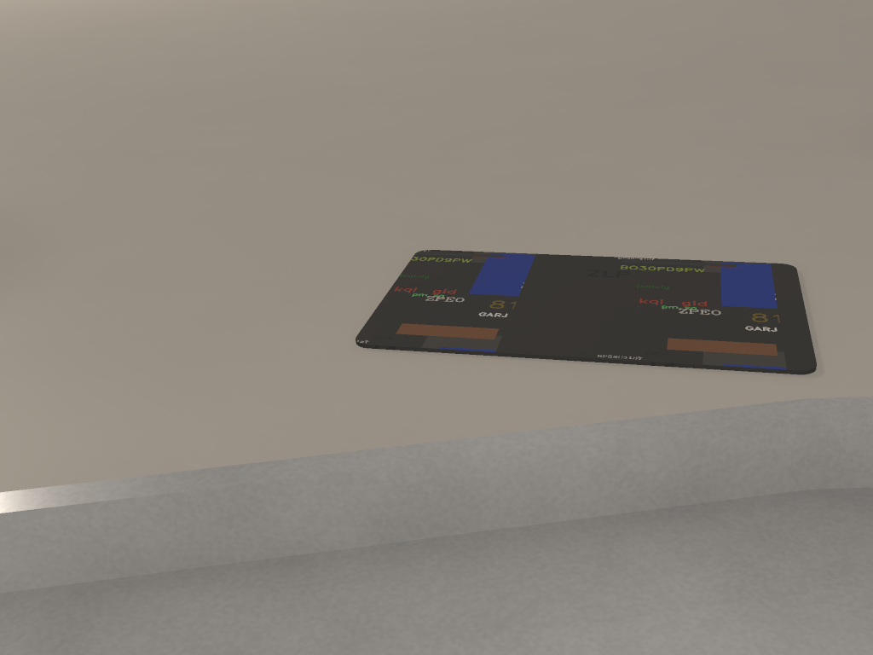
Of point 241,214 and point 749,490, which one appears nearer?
point 749,490

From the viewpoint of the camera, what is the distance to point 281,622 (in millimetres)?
128

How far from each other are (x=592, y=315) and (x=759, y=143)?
0.149 metres

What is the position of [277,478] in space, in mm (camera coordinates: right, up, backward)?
(-20, -19, -136)

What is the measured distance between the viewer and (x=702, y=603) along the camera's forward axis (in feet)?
0.421

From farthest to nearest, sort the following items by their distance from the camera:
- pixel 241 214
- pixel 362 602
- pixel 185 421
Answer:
1. pixel 241 214
2. pixel 185 421
3. pixel 362 602

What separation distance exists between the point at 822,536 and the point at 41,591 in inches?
3.98

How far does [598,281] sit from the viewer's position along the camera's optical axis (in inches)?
9.10

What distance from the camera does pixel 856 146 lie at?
0.326 meters

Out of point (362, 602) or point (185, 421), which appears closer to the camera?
point (362, 602)

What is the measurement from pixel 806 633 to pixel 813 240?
0.147m

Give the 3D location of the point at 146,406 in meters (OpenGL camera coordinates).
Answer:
(-0.051, -0.014, -0.188)

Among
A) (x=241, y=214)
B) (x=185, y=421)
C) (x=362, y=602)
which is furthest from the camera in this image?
(x=241, y=214)

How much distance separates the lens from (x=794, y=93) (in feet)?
1.301

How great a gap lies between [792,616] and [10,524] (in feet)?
0.313

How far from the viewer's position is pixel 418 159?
33.3 cm

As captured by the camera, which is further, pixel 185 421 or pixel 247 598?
pixel 185 421

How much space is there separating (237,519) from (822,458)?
8.0 centimetres

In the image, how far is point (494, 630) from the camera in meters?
0.125

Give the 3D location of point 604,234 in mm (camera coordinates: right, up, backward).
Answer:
(41, 23, -261)

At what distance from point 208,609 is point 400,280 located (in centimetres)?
11.6

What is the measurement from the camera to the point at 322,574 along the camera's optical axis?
0.137m

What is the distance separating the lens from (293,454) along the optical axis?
0.171 m
